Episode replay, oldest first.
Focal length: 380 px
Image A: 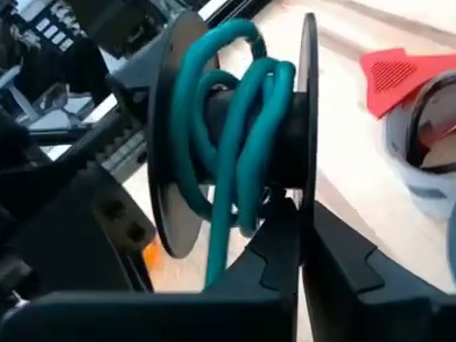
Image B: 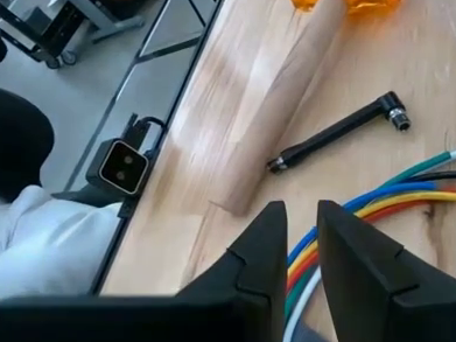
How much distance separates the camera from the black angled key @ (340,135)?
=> 0.270 m
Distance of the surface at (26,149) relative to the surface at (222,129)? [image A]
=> 0.064 m
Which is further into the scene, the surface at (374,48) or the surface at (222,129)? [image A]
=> the surface at (374,48)
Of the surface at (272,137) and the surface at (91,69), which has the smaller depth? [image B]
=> the surface at (272,137)
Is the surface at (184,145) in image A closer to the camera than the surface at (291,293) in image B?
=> yes
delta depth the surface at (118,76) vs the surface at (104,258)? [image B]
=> 2.242 m
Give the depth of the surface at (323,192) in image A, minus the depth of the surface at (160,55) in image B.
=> -2.103 m
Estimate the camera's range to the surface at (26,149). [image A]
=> 0.124 m
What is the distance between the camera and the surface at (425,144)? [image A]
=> 0.226 m
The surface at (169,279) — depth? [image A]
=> 0.355 m
